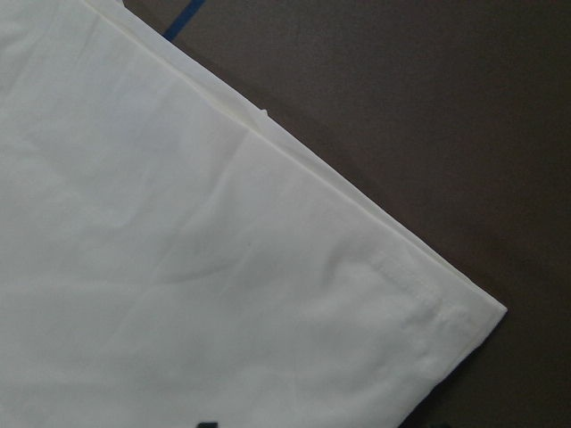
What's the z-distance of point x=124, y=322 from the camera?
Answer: 9.8 inches
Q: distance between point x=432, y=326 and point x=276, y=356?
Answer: 3.1 inches
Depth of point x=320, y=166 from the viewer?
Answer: 8.7 inches
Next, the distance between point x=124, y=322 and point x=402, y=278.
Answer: 6.5 inches
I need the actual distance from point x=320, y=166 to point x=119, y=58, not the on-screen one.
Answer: 6.9 inches
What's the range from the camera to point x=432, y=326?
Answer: 7.4 inches
